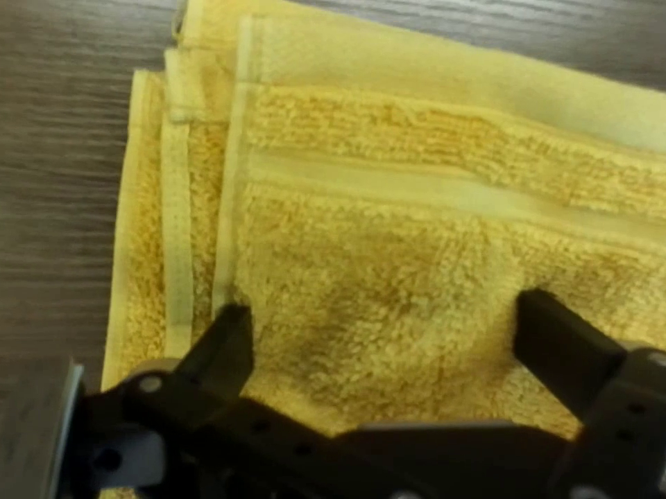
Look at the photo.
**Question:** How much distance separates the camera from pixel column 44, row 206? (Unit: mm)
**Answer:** ~141 mm.

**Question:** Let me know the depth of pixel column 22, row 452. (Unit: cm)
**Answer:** ~8.0 cm.

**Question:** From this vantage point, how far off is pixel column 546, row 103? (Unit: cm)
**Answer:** ~13.8 cm.

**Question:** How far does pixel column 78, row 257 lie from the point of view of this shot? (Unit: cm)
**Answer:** ~14.5 cm.

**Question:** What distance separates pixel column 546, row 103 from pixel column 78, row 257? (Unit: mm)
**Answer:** ~137 mm.

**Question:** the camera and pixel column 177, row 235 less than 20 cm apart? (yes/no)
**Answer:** Yes.

